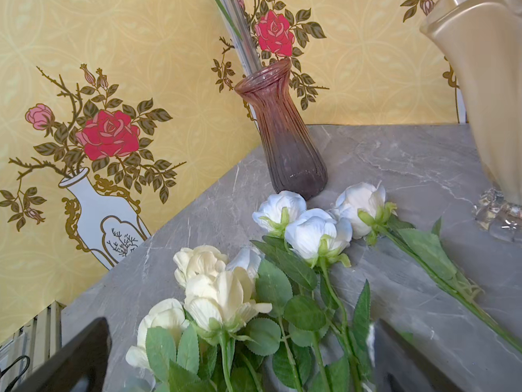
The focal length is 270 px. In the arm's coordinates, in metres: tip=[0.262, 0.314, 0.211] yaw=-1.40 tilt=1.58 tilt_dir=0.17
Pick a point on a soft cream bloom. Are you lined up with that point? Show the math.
Soft cream bloom: at (166, 315)
Where the gripper would land, going straight down: below the picture
Gap right in the picture ≈ -0.157 m
Gap up in the picture ≈ 0.161 m
Picture right, in the arm's axes = (cos(yaw), sin(yaw)) = (cos(-1.40), sin(-1.40)) = (0.170, -0.985)
Picture up, in the arm's axes = (-sin(yaw), cos(yaw)) = (0.985, 0.170)
Move = gap right * picture right + gap up * picture up = -0.157 * (0.170, -0.985) + 0.161 * (0.985, 0.170) = (0.132, 0.182) m
Goal = tip + move = (0.262, 0.314) + (0.132, 0.182) = (0.394, 0.496) m
Distance to move = sqrt(0.132^2 + 0.182^2) = 0.225 m
Lined up (within 0.02 m)? 0.225 >= 0.02, so no
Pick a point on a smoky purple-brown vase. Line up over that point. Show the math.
Smoky purple-brown vase: at (295, 162)
Where the gripper would land, going straight down: below the picture
Gap right in the picture ≈ 0.056 m
Gap up in the picture ≈ 0.356 m
Picture right, in the arm's axes = (cos(yaw), sin(yaw)) = (cos(-1.40), sin(-1.40)) = (0.170, -0.985)
Picture up, in the arm's axes = (-sin(yaw), cos(yaw)) = (0.985, 0.170)
Move = gap right * picture right + gap up * picture up = 0.056 * (0.170, -0.985) + 0.356 * (0.985, 0.170) = (0.360, 0.005) m
Goal = tip + move = (0.262, 0.314) + (0.360, 0.005) = (0.622, 0.319) m
Distance to move = sqrt(0.360^2 + 0.005^2) = 0.360 m
Lined up to begin with (within 0.02 m)? 0.360 >= 0.02, so no
